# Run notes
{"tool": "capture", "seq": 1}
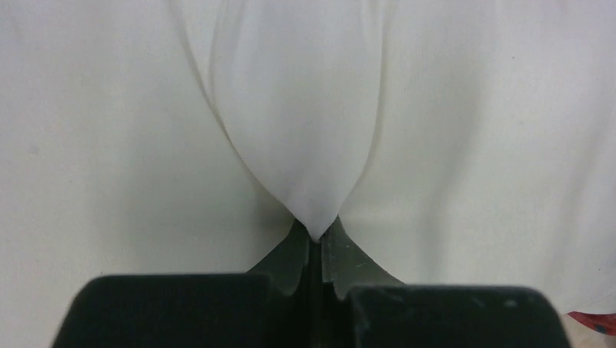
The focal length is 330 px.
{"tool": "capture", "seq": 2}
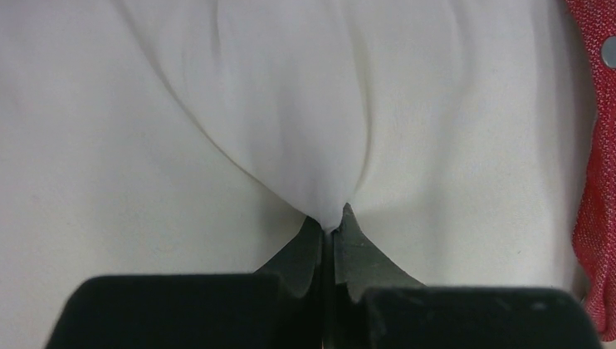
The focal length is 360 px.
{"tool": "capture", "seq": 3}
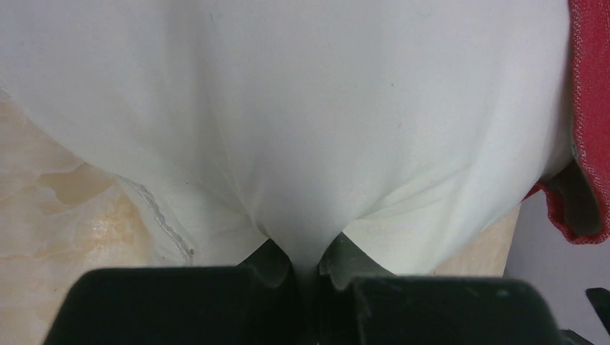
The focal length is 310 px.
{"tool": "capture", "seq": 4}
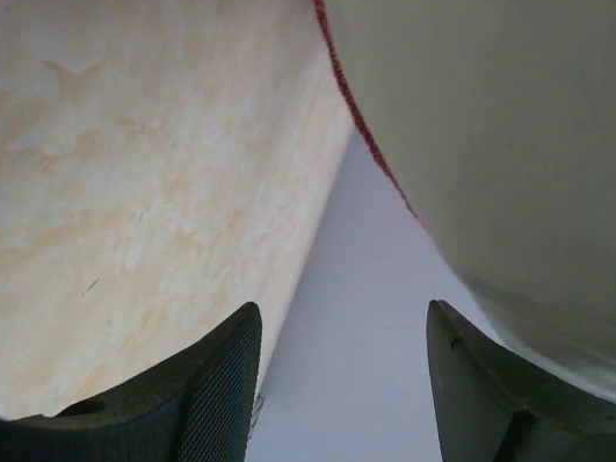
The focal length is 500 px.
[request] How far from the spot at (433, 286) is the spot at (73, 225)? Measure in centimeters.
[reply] 71.4 cm
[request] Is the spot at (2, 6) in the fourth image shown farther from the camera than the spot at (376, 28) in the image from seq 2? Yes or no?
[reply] no
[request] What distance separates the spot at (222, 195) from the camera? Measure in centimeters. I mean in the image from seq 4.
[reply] 33.6 cm
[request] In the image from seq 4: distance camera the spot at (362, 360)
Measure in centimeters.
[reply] 84.7 cm
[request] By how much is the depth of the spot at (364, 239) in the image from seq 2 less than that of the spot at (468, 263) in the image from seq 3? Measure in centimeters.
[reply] 49.6 cm
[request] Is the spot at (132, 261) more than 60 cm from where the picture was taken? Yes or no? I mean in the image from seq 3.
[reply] no
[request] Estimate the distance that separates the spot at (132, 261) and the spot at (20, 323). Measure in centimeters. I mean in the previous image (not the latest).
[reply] 7.9 cm
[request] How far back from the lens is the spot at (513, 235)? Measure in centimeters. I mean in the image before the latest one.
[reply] 74.6 cm
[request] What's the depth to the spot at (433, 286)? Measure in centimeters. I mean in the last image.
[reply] 83.6 cm
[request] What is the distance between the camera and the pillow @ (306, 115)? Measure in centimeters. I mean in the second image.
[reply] 15.4 cm
